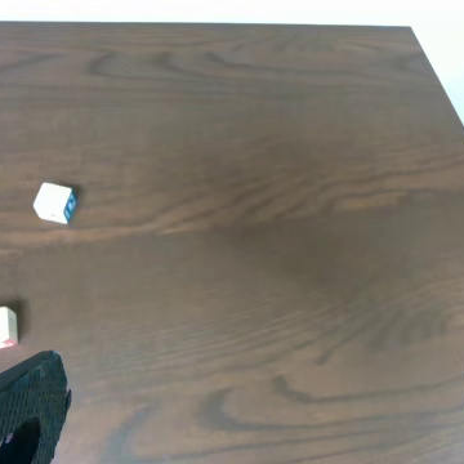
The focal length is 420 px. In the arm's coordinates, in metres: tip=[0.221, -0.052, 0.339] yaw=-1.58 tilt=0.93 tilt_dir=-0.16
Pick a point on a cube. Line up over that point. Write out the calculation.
Cube: pixel (54, 204)
Spot straight below the gripper: (190, 435)
Offset right in the picture ≈ -0.163 m
Offset up in the picture ≈ 0.215 m
Picture right, in the arm's axes = (cos(yaw), sin(yaw)) = (cos(-1.58), sin(-1.58)) = (-0.009, -1.000)
Picture up, in the arm's axes = (-sin(yaw), cos(yaw)) = (1.000, -0.009)
Move = offset right × picture right + offset up × picture up = -0.163 × (-0.009, -1.000) + 0.215 × (1.000, -0.009) = (0.216, 0.161) m
Target = tip + move = (0.221, -0.052) + (0.216, 0.161) = (0.437, 0.109) m
Distance to move = √(0.216² + 0.161²) = 0.269 m
Lined up to begin with (within 0.02 m)? 0.269 ≥ 0.02, so no
